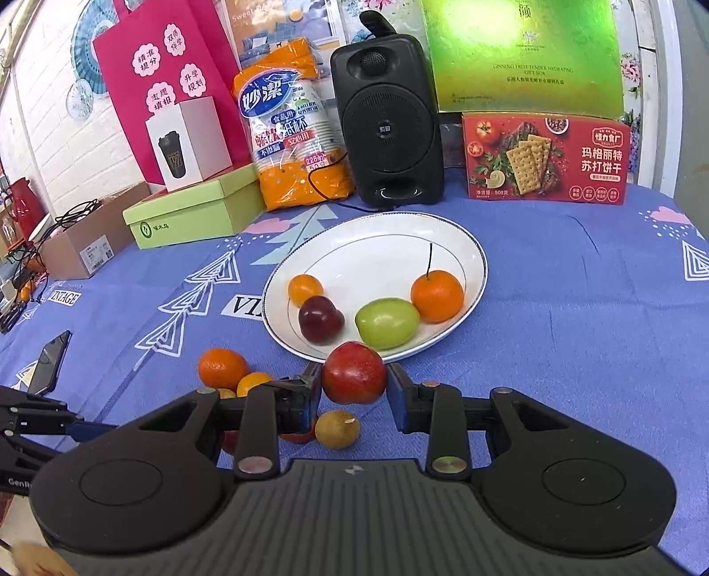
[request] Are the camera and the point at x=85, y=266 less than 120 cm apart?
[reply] Yes.
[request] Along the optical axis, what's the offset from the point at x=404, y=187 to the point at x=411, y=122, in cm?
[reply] Depth difference is -6.2 cm.
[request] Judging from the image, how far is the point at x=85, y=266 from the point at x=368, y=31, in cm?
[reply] Straight line: 68.6 cm.
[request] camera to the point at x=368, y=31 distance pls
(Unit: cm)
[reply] Somewhere near 38.6 cm.
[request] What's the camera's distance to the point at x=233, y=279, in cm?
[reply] I'd estimate 37.8 cm.
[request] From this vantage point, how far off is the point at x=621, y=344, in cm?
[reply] Somewhere near 18.4 cm.
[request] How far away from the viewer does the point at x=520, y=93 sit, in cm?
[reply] Its depth is about 33.1 cm.
